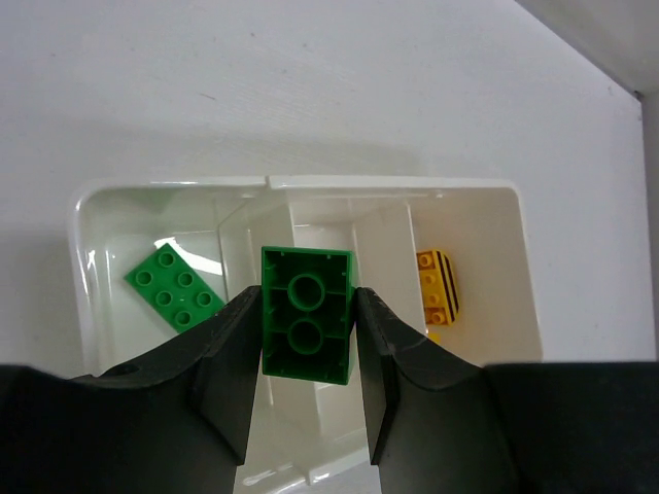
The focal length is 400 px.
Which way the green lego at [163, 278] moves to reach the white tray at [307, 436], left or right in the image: right.
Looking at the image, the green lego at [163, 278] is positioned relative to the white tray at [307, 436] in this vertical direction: up.
